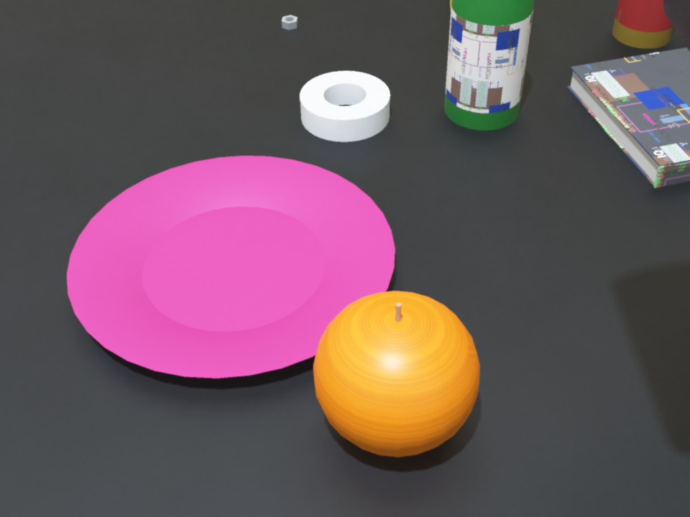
**how far away is the plate at pixel (227, 265) from the camera in this shot
In centimeters, please. Reply in plain English.**
Close to 53.9 cm.

**Tell me the distance from the camera to the nut at pixel (290, 22). In centimeters, please. Reply in plain English.**
Depth: 75.9 cm.

**camera to point (216, 393) distance pls
In centimeters, please. Reply in plain English.**
Maybe 47.1 cm.

**closest to cam between point (331, 36) and point (487, 11)? Reply in plain English.**
Point (487, 11) sits closer.

